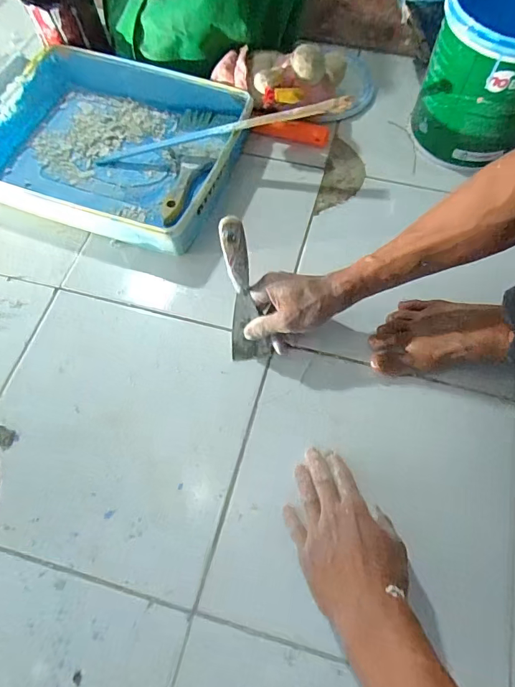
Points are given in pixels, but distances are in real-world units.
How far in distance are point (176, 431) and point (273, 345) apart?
0.153m

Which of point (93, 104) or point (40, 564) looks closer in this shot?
point (40, 564)

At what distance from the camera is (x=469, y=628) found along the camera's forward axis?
421mm

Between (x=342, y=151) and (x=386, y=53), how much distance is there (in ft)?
0.771

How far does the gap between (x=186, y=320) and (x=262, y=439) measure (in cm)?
18.1

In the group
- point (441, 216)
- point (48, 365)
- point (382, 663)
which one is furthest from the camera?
point (48, 365)

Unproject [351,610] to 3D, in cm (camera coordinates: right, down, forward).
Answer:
(6.9, 19.4, 30.7)

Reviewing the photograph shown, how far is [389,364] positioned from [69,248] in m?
0.462

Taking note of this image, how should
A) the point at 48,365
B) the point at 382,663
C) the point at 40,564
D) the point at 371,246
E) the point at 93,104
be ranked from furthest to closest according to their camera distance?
the point at 93,104
the point at 371,246
the point at 48,365
the point at 40,564
the point at 382,663

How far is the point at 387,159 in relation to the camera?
2.109ft

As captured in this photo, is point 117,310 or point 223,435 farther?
point 117,310

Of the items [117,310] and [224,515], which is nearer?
[224,515]

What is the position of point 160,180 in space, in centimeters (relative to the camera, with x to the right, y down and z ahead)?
(-14.6, -24.9, 63.7)

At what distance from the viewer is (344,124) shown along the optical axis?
26.20 inches

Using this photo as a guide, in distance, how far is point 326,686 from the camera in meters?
0.392

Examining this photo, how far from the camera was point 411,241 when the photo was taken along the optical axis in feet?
1.329

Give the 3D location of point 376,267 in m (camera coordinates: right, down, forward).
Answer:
(0.123, -0.079, 0.424)

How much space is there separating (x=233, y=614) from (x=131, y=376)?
28.3 cm

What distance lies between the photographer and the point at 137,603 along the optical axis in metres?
0.427

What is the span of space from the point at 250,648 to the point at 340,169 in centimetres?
62.2

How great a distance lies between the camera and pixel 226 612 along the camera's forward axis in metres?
0.422

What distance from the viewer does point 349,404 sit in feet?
1.665

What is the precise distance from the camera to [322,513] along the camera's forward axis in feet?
1.287
